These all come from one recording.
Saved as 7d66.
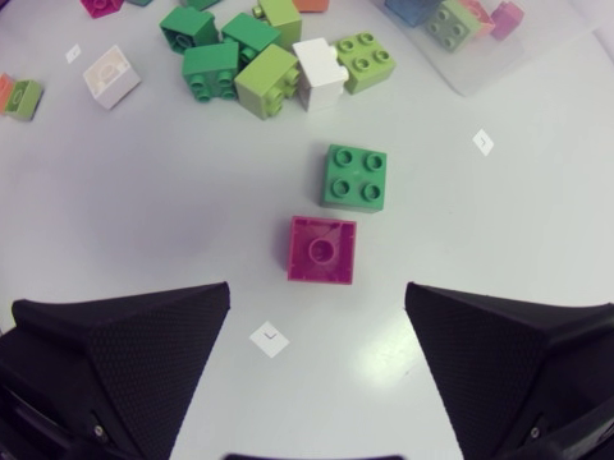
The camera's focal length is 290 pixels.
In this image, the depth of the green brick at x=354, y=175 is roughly 14.7 centimeters.
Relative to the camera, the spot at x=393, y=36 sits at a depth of 17.5 centimeters.
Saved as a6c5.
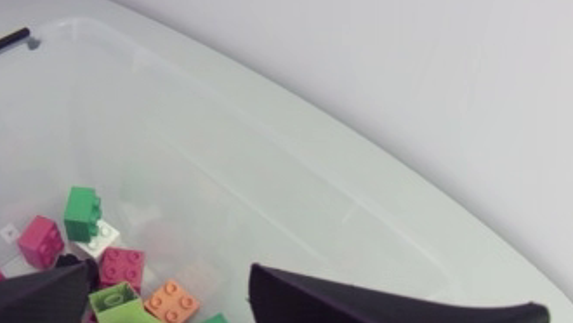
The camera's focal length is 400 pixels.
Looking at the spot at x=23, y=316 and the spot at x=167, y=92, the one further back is the spot at x=167, y=92.
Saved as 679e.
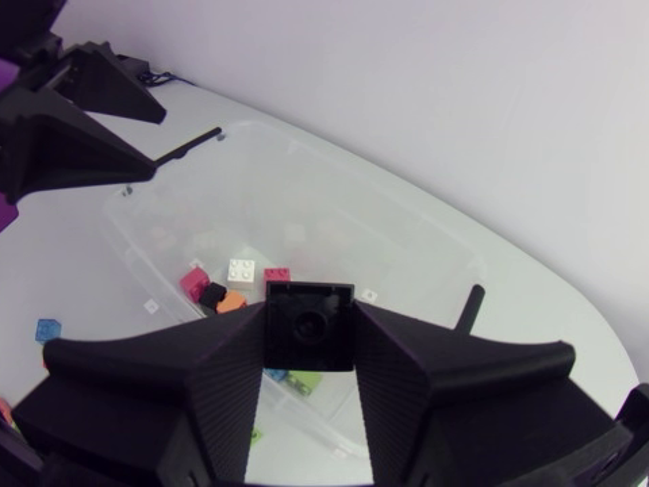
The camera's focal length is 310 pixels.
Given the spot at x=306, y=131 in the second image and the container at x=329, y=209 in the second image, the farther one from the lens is the spot at x=306, y=131 in the second image.
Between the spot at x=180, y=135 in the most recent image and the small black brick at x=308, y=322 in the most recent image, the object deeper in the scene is the spot at x=180, y=135 in the most recent image.
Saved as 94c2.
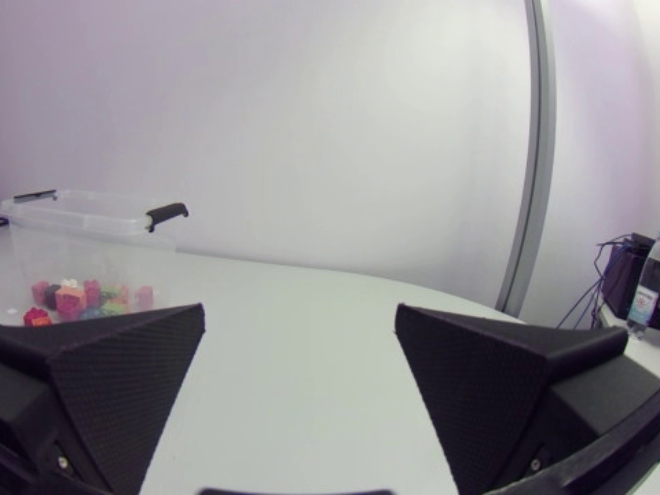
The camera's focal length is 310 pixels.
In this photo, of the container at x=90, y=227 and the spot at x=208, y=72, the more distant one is the spot at x=208, y=72.
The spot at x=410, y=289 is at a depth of 75.0 centimeters.
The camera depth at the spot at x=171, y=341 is 7.5 centimeters.
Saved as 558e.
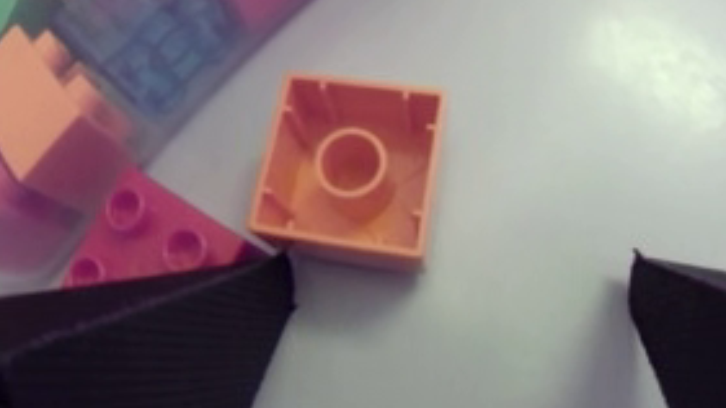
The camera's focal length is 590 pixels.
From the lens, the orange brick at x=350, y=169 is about 11.9 centimeters away.
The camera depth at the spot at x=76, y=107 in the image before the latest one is 62.6 centimeters.
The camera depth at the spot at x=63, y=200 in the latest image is 11.6 centimeters.
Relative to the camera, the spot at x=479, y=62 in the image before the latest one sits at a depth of 73.7 centimeters.
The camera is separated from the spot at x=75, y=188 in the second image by 27.0 centimeters.
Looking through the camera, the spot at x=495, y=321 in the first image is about 5.2 centimeters away.
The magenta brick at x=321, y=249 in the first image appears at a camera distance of 14.6 centimeters.
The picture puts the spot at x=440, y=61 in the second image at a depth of 41.9 centimeters.
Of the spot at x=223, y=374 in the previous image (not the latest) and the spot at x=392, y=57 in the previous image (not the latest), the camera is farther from the spot at x=392, y=57 in the previous image (not the latest).
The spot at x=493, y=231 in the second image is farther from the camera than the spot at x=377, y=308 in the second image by 39.6 centimeters.
